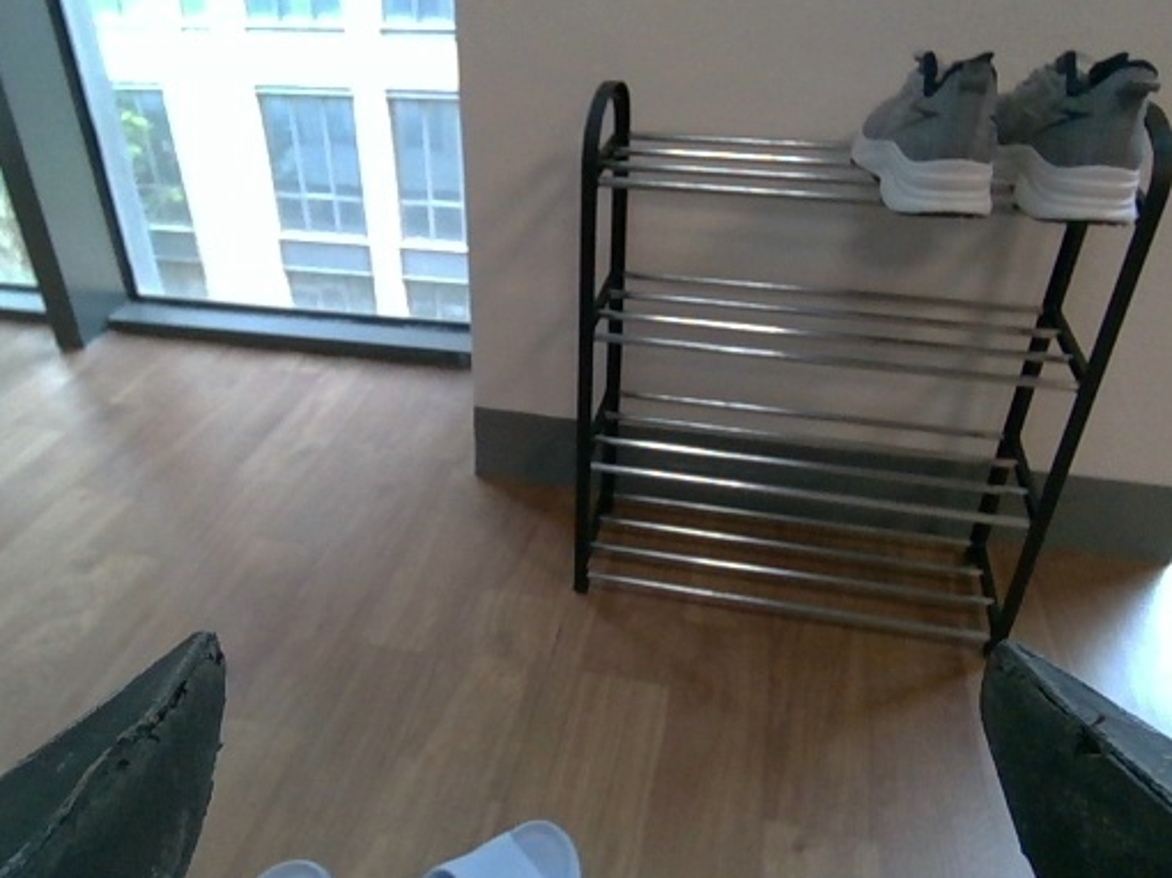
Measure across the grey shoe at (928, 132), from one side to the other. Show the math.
Physical size ≈ 10.5 cm
Edge pixels: (863, 130), (992, 134)
Size in the image = √((992 − 863)² + (134 − 130)²) = 129 px
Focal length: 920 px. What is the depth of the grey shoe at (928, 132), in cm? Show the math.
Depth = focal length × physical size / size in the image = 920 × 10.5 / 129 = 74.9 cm
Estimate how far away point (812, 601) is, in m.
1.027
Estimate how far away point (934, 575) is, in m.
1.077
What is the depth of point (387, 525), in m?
1.180
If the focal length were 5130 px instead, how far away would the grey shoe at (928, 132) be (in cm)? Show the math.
Depth = focal length × physical size / size in the image = 5130 × 10.5 / 129 = 417.6 cm
